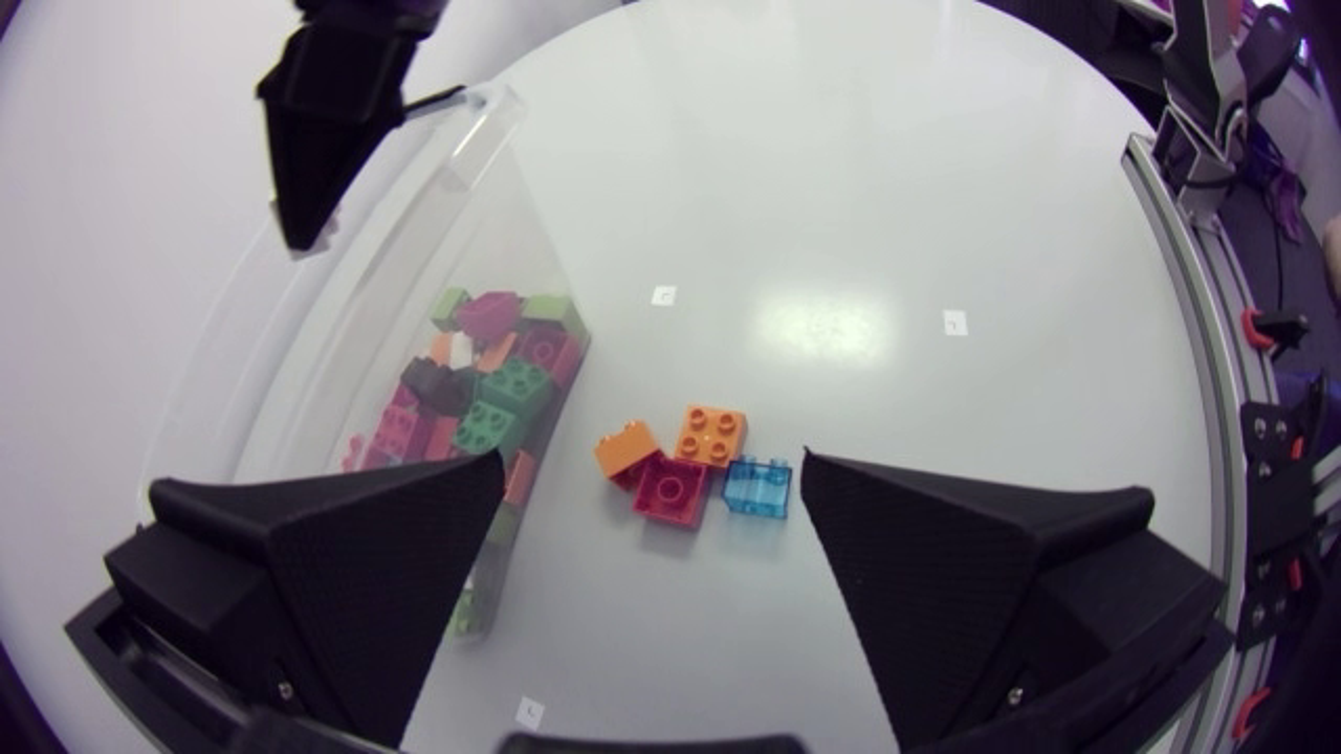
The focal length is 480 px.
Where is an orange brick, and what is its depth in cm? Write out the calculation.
Pixel: (709, 440)
Edges: (682, 429), (743, 442)
Span in the image = sqrt((743 - 682)^2 + (442 - 429)^2) = 62 px
Physical span: about 3.3 cm
Depth = focal length * physical span / span in the image = 480 * 3.3 / 62 = 25.5 cm
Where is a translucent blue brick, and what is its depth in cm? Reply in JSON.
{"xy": [757, 489], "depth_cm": 21.3}
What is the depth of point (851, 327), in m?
0.27
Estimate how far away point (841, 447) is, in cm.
23.8
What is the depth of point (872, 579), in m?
0.07
